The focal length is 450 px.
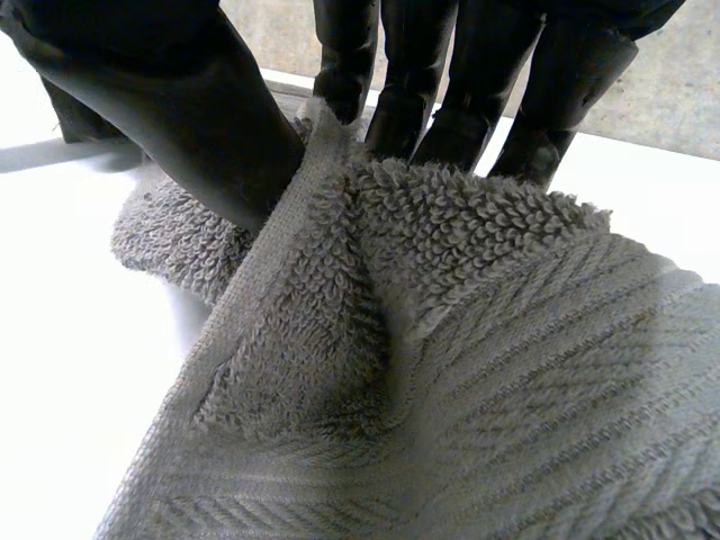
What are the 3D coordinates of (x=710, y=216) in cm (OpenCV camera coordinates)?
(34.6, -4.9, 42.9)

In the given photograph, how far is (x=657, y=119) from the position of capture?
61.0 centimetres

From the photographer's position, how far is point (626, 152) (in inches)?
23.40

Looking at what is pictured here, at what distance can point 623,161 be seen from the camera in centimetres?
55.9

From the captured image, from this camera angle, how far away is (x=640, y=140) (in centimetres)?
62.8

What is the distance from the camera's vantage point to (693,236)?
39.4cm

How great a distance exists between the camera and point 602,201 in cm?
44.2

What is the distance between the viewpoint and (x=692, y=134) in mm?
597

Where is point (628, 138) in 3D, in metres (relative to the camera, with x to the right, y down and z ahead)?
(0.393, -0.184, 0.635)

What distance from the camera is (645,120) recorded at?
24.28 inches

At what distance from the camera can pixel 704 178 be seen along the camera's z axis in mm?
523
